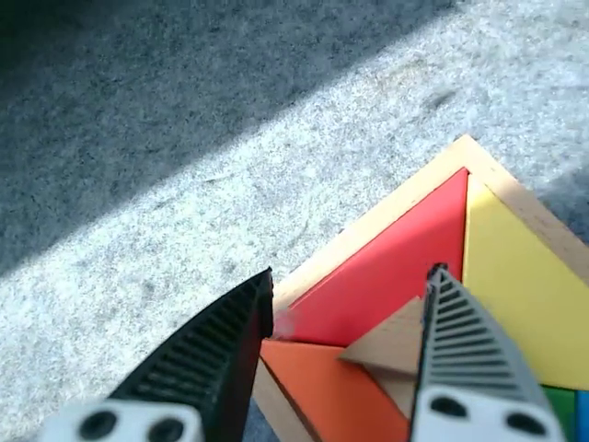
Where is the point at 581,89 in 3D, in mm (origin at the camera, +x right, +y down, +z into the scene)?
(108, -50, 156)

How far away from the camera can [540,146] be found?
155 millimetres

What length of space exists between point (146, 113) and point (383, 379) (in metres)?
0.159

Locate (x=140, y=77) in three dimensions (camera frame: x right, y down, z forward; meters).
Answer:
(-0.077, -0.072, 0.209)

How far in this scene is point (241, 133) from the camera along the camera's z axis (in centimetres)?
18.7

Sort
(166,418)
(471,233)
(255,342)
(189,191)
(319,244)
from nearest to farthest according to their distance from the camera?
(166,418) < (255,342) < (471,233) < (319,244) < (189,191)

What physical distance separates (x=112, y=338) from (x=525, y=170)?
0.582 feet

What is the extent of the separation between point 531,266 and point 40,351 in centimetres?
19.9

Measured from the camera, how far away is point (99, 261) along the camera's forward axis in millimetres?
187

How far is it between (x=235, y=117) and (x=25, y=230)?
0.116 meters

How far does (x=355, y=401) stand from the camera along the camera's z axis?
140 mm

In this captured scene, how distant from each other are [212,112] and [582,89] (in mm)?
151

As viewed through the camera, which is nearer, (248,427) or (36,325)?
(248,427)

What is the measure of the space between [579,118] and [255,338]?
14.1 centimetres

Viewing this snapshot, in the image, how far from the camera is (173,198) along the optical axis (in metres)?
0.187

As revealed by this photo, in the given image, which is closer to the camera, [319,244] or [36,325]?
[319,244]

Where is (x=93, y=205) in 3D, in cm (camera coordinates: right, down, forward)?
(-9.4, -0.7, 19.6)

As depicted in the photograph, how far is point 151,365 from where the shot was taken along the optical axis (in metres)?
0.089

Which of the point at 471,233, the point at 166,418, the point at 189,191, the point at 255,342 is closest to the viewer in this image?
the point at 166,418

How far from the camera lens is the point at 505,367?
84 mm

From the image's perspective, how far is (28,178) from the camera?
21.0 cm

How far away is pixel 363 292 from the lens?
5.80 inches

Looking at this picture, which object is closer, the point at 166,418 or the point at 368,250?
the point at 166,418
